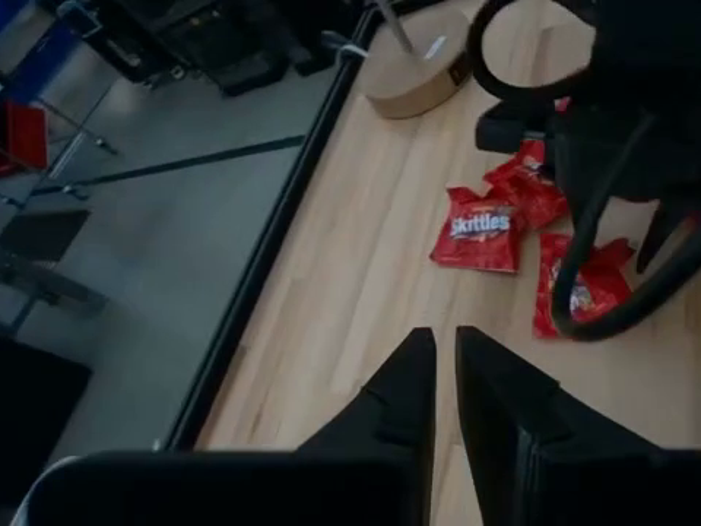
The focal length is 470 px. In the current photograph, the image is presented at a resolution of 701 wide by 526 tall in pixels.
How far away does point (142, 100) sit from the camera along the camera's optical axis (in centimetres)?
411.4

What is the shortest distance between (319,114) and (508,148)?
0.375 m

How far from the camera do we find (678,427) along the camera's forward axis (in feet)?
0.792

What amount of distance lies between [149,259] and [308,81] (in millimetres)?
1282

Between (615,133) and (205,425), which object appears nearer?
(615,133)

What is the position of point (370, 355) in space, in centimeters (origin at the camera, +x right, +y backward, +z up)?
(1.7, -38.7, -7.6)

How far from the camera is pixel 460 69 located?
489mm

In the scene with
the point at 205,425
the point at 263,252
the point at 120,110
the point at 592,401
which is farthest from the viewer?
the point at 120,110

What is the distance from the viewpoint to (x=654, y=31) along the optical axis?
157 millimetres

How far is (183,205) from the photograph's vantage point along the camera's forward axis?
2.688 metres

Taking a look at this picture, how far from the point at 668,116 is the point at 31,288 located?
3013 mm

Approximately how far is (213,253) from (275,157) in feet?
1.865

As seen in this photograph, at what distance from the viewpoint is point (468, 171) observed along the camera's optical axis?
0.430 m

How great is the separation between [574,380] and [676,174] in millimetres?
149

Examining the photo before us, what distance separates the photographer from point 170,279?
2.356 meters

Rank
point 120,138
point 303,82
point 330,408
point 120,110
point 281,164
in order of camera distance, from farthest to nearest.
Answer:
point 120,110
point 120,138
point 303,82
point 281,164
point 330,408

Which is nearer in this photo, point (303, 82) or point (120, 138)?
point (303, 82)

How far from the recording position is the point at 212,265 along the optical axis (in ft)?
7.286

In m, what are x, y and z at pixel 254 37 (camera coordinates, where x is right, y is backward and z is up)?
(-0.535, -2.738, 1.279)

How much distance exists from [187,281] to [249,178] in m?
0.591

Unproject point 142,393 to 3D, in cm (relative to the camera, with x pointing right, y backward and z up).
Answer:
(-84.7, -201.0, -53.7)

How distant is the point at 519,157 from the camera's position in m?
0.377

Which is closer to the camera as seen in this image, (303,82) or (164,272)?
(164,272)
